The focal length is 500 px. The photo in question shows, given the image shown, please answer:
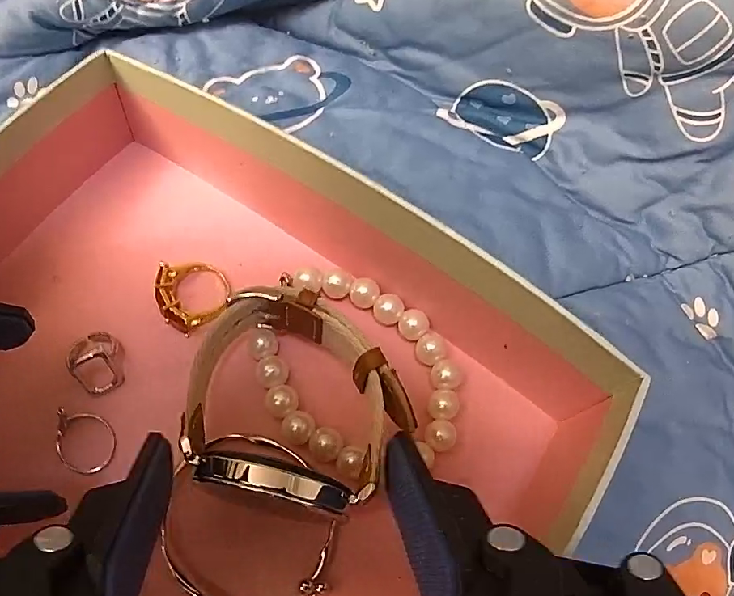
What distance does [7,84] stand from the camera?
0.176 metres

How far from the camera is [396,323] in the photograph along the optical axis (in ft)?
0.516

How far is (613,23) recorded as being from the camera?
0.149 meters

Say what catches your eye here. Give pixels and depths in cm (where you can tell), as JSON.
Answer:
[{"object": "beige-strap watch", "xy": [269, 479], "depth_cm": 10.1}, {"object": "chunky silver ring", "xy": [98, 361]}, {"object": "pink-lined box", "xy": [358, 219], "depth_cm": 13.9}, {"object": "thin silver ring", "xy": [86, 442]}, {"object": "quilt", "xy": [520, 33], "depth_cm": 17.4}, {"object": "pearl bracelet", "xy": [406, 324]}]

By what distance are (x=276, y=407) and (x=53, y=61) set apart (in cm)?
19.9

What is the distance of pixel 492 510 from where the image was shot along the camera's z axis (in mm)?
140

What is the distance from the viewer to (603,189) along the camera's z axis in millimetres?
192

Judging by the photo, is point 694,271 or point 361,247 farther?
point 694,271

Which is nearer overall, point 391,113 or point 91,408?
point 91,408

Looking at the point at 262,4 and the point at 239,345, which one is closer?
the point at 239,345

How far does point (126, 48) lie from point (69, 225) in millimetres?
102

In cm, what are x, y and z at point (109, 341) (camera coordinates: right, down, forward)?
(-8.2, 1.4, 14.4)

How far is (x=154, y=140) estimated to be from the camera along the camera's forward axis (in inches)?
6.79

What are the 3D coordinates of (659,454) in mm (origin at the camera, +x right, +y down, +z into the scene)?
(109, 54, 152)

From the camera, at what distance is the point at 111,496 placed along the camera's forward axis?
0.080 metres

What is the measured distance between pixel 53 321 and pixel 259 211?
0.082 meters

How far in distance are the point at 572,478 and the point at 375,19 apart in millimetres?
196

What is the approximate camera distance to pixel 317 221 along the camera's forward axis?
6.03 inches
